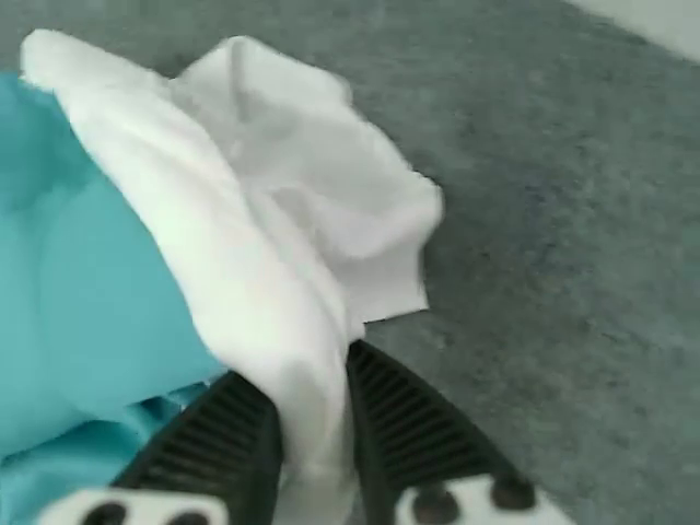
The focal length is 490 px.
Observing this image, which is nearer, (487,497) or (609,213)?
(487,497)

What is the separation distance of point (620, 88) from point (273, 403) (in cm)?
29.0

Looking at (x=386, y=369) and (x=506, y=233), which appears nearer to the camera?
(x=386, y=369)

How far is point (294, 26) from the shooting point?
10.45 inches

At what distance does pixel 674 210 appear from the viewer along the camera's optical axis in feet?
0.93

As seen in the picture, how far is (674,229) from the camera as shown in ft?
0.93

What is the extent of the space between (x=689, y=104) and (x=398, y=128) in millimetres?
178

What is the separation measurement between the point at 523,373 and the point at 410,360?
62mm

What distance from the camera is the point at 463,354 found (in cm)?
26.0

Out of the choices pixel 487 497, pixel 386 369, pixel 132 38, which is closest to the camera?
pixel 487 497

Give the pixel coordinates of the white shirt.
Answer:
(294, 207)

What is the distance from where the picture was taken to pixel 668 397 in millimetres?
272

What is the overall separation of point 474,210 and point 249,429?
0.21m

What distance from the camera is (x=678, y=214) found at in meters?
0.28

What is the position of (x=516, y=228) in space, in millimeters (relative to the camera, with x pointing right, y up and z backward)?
(92, 19, -271)

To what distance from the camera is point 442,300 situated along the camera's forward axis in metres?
0.26

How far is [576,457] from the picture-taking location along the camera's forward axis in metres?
0.26

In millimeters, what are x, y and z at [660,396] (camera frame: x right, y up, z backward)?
(171, -73, -271)

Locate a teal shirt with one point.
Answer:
(88, 317)
